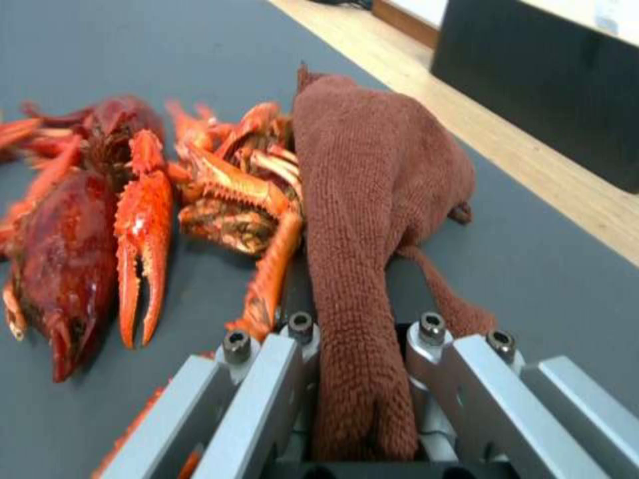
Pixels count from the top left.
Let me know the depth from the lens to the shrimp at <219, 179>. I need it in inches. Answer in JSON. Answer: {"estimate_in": 6.1}
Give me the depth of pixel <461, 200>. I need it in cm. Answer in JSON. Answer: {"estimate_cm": 18.6}
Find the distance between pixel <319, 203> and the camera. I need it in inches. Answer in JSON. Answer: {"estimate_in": 4.5}
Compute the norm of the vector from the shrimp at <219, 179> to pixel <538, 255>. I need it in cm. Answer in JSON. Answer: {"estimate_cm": 18.1}
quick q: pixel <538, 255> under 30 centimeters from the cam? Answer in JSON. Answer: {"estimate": true}
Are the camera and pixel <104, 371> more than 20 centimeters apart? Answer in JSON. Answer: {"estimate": false}
